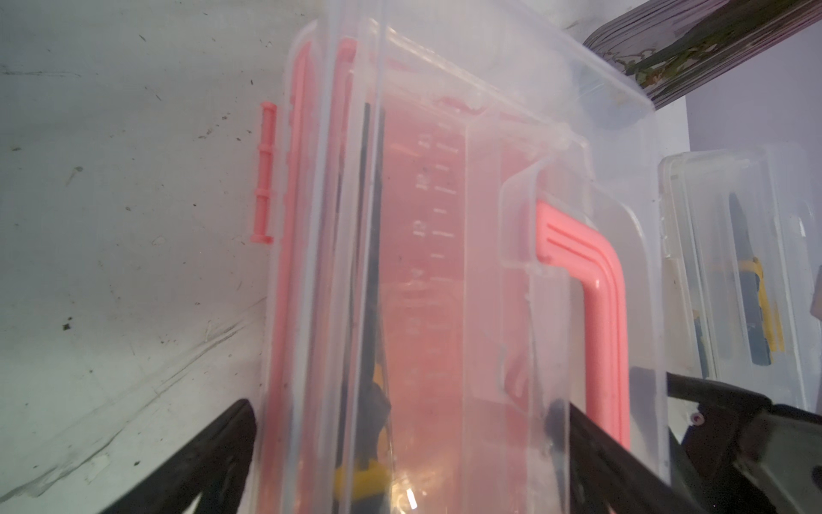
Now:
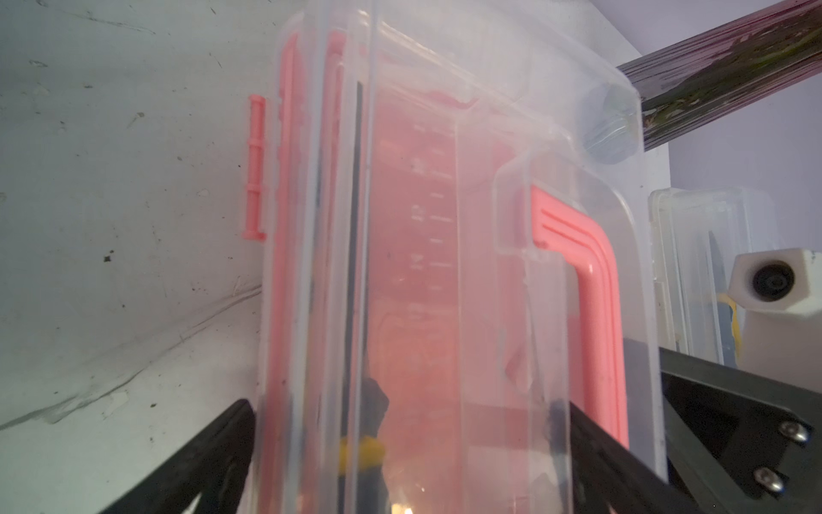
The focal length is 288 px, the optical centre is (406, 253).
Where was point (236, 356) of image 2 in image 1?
[216, 401]
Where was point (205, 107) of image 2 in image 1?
[148, 148]
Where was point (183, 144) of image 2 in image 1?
[130, 193]
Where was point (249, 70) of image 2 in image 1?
[192, 98]
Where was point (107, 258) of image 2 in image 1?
[66, 326]
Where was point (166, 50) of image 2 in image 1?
[96, 93]
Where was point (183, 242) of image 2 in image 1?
[145, 296]
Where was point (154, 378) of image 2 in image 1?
[133, 437]
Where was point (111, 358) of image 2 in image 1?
[86, 424]
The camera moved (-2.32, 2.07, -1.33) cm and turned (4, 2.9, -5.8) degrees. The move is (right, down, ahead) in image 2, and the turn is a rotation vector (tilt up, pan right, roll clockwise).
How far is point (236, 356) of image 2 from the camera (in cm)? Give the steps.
Same point in image 1: (216, 401)
Lens distortion: small, but non-square pixels can throw off triangulation
Depth by eye ≈ 15.2 cm
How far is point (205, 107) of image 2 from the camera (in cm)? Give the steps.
Same point in image 1: (148, 148)
Lens distortion: small, but non-square pixels can throw off triangulation
Depth by eye ≈ 15.3 cm
